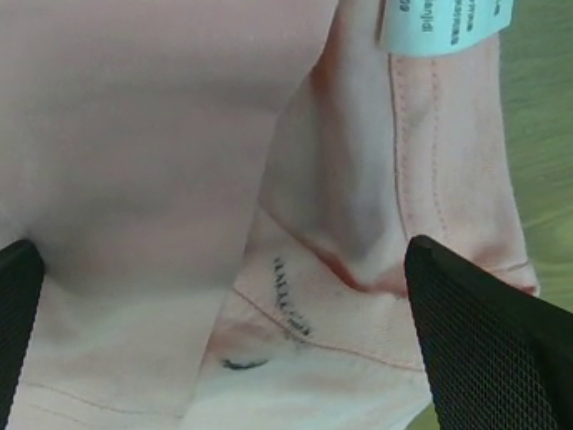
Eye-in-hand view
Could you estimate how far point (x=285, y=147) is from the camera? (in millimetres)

About 143 millimetres.

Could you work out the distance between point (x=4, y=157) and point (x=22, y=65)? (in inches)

About 0.8 inches.

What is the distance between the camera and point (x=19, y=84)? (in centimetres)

About 12.1 centimetres.

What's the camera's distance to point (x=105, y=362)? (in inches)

About 6.5 inches.

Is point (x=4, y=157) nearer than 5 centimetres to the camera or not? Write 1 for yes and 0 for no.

0

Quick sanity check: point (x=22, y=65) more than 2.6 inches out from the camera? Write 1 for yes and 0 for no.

1

